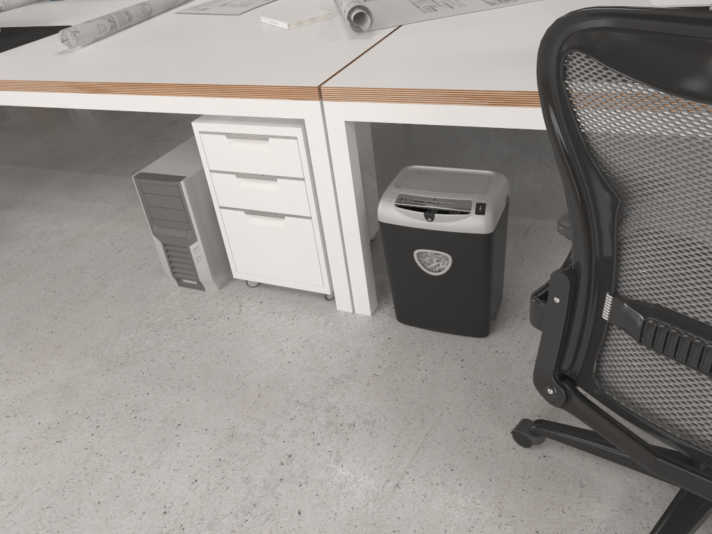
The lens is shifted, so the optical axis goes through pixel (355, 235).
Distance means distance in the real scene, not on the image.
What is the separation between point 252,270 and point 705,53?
5.44 feet

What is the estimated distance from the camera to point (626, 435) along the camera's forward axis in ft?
3.19

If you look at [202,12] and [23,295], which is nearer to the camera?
[23,295]

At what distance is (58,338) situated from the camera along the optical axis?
6.92 ft

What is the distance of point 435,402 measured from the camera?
1.66 metres

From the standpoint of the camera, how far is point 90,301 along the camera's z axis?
228cm

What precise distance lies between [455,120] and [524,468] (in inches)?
33.6

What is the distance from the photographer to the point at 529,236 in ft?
7.55

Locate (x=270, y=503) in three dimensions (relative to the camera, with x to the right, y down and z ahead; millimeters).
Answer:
(-203, 634, 1458)

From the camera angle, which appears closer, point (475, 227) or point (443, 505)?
point (443, 505)

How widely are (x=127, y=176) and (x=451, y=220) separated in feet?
7.19

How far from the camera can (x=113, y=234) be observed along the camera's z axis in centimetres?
271

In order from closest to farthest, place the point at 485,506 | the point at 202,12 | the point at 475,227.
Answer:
1. the point at 485,506
2. the point at 475,227
3. the point at 202,12

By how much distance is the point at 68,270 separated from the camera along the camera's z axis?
2.49 metres

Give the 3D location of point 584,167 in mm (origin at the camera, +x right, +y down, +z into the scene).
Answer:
(345, -104, 930)

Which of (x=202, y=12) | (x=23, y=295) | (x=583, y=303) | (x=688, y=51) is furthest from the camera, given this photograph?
(x=202, y=12)

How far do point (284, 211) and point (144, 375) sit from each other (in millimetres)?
664

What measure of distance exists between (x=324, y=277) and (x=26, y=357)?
1.03 metres

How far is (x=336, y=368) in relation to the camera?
1821 mm

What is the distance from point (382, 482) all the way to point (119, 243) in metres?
1.68

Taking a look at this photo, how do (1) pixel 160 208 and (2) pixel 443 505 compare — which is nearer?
(2) pixel 443 505

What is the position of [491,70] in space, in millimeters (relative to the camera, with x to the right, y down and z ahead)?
(348, -424, 1578)

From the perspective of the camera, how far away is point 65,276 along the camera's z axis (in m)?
2.46
